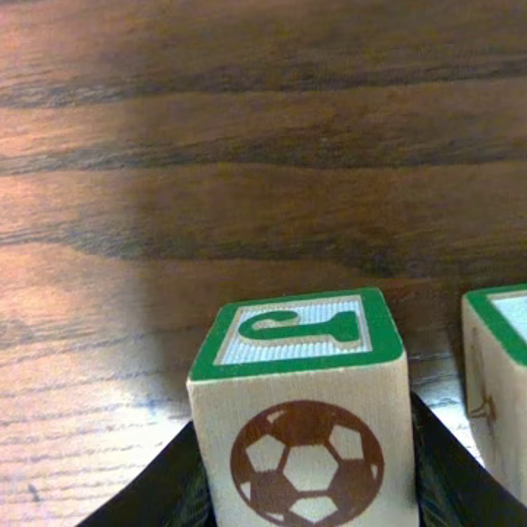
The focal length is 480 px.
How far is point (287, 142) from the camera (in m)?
0.083
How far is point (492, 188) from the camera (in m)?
0.083
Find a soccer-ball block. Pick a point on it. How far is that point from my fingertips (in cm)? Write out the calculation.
Where the fingertips would meet: at (304, 436), depth ≈ 9.5 cm
Soccer-ball block: at (299, 372), depth ≈ 6.5 cm
Forward = object depth − fingertip depth = 6.5 − 9.5 = -3.0 cm
Right of the fingertips ≈ -0.1 cm
Down from the fingertips ≈ -2.0 cm
Straight-line distance = √(forward² + right² + down²) = √((-3.0)² + (-0.1)² + (-2.0)²) = 3.6 cm
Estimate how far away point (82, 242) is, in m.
0.090
